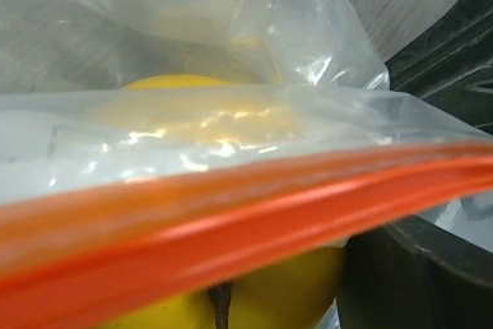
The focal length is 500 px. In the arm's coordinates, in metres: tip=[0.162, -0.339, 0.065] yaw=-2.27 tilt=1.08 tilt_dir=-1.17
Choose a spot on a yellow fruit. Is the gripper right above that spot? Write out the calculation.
Yellow fruit: pixel (254, 320)
Where the gripper would land: (96, 170)
Offset right in the picture ≈ -0.020 m (measured parallel to the ground, though from here the point appears right of the landing spot)
Offset up in the picture ≈ -0.022 m
Picture right, in the arm's axes = (cos(yaw), sin(yaw)) = (cos(-2.27), sin(-2.27)) = (-0.644, -0.765)
Picture up, in the arm's axes = (-sin(yaw), cos(yaw)) = (0.765, -0.644)
Move = offset right × picture right + offset up × picture up = -0.020 × (-0.644, -0.765) + (-0.022) × (0.765, -0.644) = (-0.004, 0.029) m
Target = tip + move = (0.162, -0.339) + (-0.004, 0.029) = (0.158, -0.310) m
Length of the move = √((-0.004)² + 0.029²) = 0.029 m
Lined up (within 0.02 m)? 0.029 ≥ 0.02, so no
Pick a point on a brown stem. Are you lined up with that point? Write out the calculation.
Brown stem: pixel (219, 293)
Where the gripper would land: (96, 170)
Offset right in the picture ≈ -0.028 m (measured parallel to the ground, though from here the point appears right of the landing spot)
Offset up in the picture ≈ -0.016 m
Picture right, in the arm's axes = (cos(yaw), sin(yaw)) = (cos(-2.27), sin(-2.27)) = (-0.644, -0.765)
Picture up, in the arm's axes = (-sin(yaw), cos(yaw)) = (0.765, -0.644)
Move = offset right × picture right + offset up × picture up = -0.028 × (-0.644, -0.765) + (-0.016) × (0.765, -0.644) = (0.006, 0.032) m
Target = tip + move = (0.162, -0.339) + (0.006, 0.032) = (0.168, -0.307) m
Length of the move = √(0.006² + 0.032²) = 0.033 m
Lined up (within 0.02 m)? 0.033 ≥ 0.02, so no
